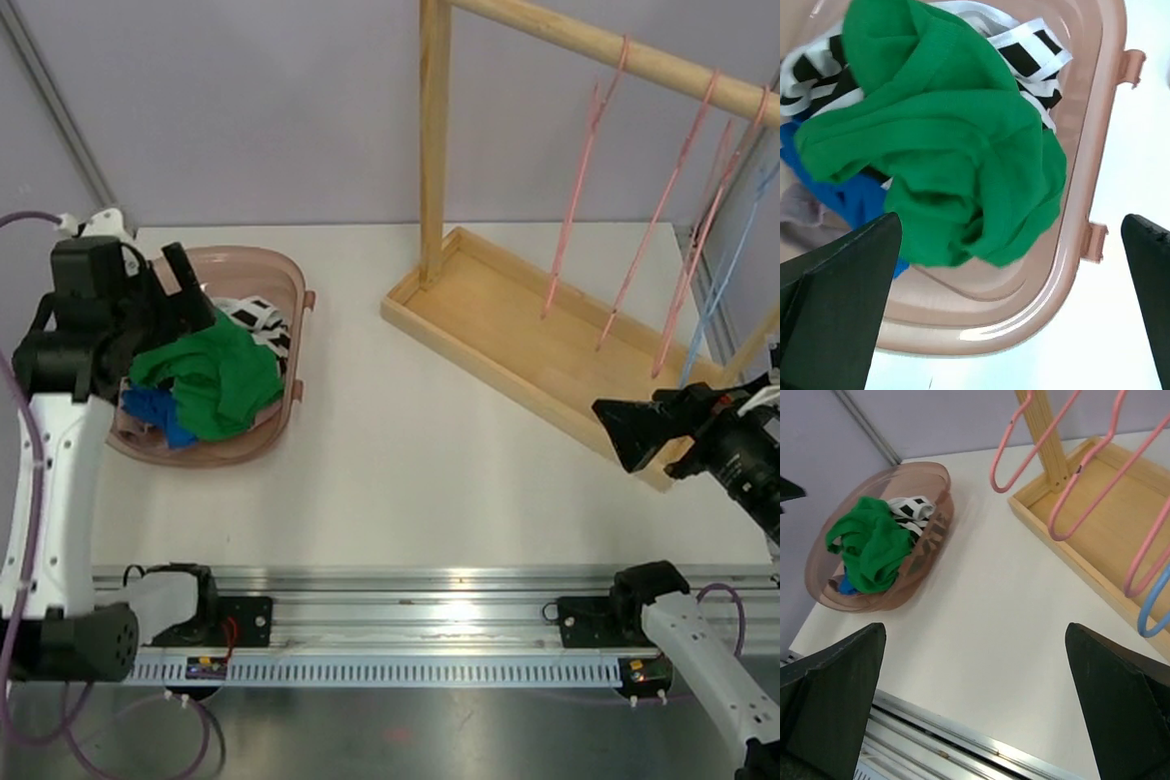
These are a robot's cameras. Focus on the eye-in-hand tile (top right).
Along the gripper's pointing direction, how far is the fingertip plane from the pink plastic basket at pixel [1112, 53], in inches?
=> Approx. 10.3 in.
The pink plastic basket at pixel [1112, 53] right of the gripper?
=> Yes
